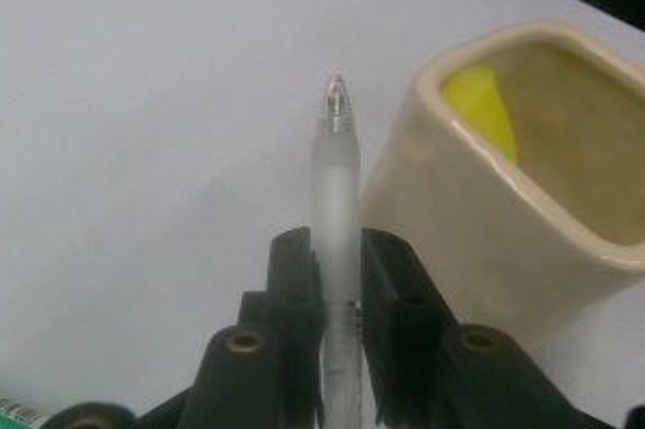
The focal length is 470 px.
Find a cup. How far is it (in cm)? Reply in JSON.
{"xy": [538, 233], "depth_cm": 11.4}
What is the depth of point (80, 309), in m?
0.191
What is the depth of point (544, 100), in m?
0.172
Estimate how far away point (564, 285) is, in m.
0.118
